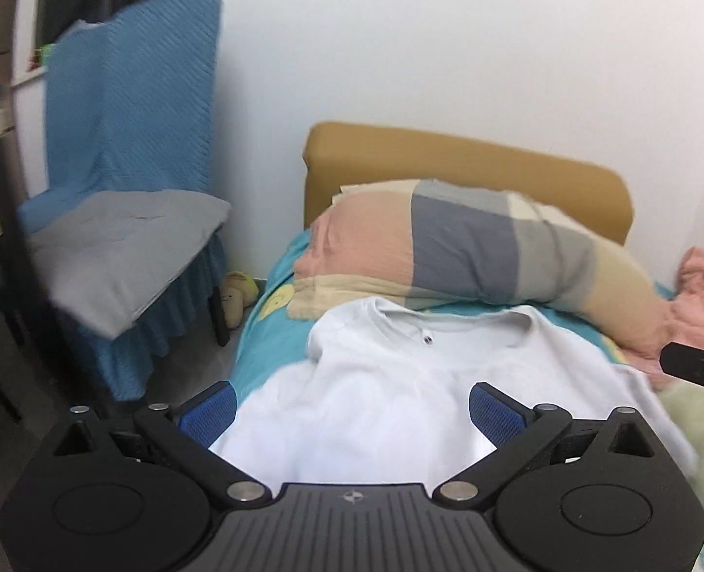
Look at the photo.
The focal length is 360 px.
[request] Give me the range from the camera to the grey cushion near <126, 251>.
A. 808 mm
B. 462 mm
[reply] B
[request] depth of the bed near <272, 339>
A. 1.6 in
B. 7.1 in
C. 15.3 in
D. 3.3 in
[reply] C
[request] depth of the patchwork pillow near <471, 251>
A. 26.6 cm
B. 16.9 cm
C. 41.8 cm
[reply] C
